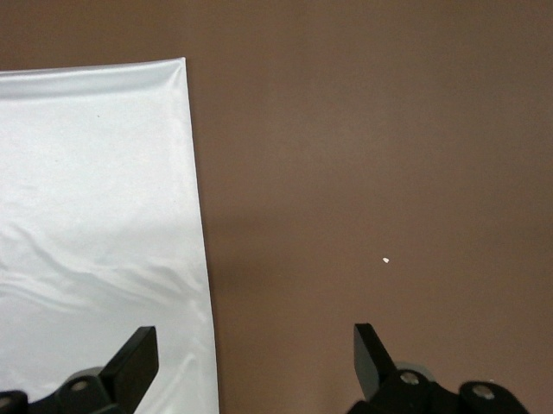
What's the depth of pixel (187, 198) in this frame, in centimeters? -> Approximately 55.0 centimeters.
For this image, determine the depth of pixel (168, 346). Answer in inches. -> Approximately 22.5 inches.
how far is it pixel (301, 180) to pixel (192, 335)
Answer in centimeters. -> Roughly 32.4 centimeters.
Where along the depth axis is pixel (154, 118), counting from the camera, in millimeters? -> About 537 millimeters.
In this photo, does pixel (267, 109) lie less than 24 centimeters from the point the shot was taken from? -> no
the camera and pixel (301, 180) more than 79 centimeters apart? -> no
